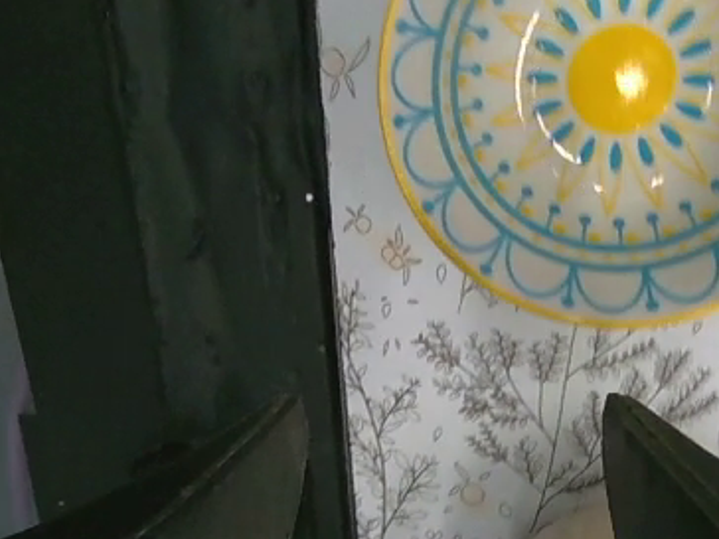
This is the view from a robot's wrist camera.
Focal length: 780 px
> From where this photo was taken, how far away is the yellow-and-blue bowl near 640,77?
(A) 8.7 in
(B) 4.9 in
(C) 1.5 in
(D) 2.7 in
A
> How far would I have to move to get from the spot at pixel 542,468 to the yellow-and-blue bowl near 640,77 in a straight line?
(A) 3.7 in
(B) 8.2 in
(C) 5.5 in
C
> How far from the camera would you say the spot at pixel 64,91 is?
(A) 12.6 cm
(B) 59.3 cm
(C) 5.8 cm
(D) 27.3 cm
D
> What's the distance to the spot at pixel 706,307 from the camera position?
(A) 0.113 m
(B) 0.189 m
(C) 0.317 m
B
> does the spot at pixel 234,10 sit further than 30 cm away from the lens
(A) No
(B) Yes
A
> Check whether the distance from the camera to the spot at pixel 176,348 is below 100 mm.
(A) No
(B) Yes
A
